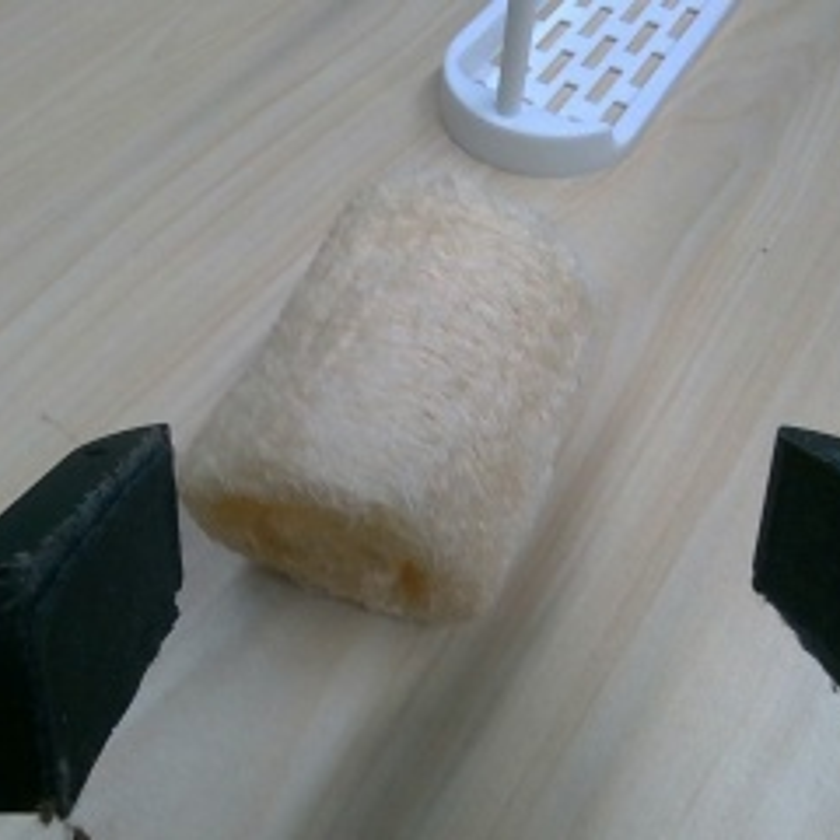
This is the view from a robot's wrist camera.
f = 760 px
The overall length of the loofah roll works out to 8 centimetres.
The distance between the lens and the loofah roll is 12 centimetres.
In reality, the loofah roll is 6 centimetres wide.
